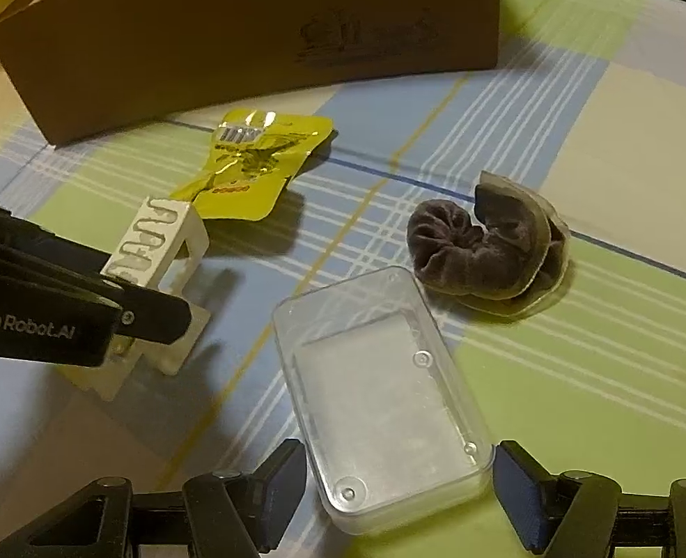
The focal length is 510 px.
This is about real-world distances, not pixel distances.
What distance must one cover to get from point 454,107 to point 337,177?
8.7cm

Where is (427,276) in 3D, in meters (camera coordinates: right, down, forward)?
(0.033, -0.001, 0.203)

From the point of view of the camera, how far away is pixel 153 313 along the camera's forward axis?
0.177 meters

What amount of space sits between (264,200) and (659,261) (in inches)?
7.33

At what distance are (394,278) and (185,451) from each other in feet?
0.364

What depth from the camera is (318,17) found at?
289 mm

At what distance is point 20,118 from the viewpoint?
0.418 meters

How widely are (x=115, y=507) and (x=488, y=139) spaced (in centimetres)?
25.7

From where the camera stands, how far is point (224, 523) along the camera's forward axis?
0.077 meters

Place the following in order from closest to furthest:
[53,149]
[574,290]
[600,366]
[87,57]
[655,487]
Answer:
[655,487], [600,366], [574,290], [87,57], [53,149]

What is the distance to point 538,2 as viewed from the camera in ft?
1.225

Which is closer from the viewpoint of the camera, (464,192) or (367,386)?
(367,386)

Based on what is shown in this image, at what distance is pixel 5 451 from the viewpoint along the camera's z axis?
8.13 inches

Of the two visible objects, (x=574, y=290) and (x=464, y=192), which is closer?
(x=574, y=290)

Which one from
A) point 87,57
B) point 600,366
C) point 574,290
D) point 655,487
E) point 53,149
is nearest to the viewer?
point 655,487

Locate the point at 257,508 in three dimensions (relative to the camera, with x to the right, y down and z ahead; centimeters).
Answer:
(-1.8, 4.5, 9.7)

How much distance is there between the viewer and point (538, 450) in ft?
0.560

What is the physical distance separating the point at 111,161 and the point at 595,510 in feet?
1.147

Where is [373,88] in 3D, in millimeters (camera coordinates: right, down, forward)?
(17, -123, 320)

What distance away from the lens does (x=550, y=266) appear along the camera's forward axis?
20.5cm

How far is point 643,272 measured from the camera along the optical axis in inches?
8.15

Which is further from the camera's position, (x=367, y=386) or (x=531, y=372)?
(x=531, y=372)

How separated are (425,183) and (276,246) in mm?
81
